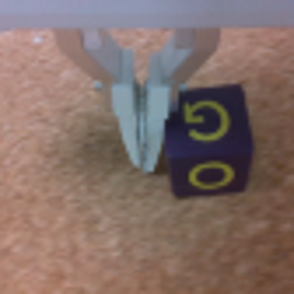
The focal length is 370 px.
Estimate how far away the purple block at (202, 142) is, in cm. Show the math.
Real size ~ 3.5 cm
Opposite edges: (165, 148), (248, 136)
Size in the image = sqrt((248 - 165)**2 + (148 - 136)**2) = 84 px
Distance = focal length * real size / size in the image = 370 * 3.5 / 84 = 15.4 cm
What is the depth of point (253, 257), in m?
0.16
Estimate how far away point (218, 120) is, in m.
0.16
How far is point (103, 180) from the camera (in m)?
0.19
